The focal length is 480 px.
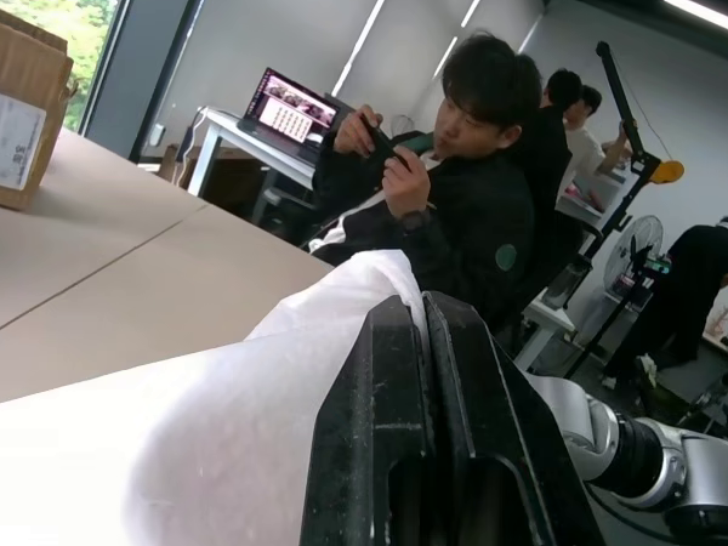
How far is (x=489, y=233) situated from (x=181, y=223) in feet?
1.998

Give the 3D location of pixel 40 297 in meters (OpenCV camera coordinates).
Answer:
(-0.215, 0.017, 0.316)

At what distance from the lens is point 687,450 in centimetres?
34.1

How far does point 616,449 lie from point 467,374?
12.72 inches

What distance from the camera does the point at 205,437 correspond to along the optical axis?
0.077 m

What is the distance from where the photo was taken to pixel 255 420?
0.257ft

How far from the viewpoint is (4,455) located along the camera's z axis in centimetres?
16.0

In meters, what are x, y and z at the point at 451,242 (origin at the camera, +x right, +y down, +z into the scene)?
(0.174, -0.061, 0.944)

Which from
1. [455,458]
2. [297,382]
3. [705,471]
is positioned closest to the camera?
[455,458]

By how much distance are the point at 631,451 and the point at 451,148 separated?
30.54 inches

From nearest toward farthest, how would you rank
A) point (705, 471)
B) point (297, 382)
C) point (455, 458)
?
point (455, 458) < point (297, 382) < point (705, 471)

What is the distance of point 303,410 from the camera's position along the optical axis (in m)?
0.081

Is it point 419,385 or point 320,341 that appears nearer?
point 419,385

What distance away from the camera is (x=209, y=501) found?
73mm

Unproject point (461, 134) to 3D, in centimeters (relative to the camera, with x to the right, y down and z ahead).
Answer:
(20.0, -28.4, 97.5)

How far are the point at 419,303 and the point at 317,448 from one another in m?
0.037

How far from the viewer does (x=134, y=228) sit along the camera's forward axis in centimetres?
47.1

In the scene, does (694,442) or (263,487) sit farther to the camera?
(694,442)

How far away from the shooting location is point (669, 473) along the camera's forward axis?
329 mm

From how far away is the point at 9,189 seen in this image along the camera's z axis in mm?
393

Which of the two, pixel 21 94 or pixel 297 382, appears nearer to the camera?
pixel 297 382

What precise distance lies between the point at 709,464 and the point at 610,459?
7.6 cm

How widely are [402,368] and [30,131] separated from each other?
1.398 ft
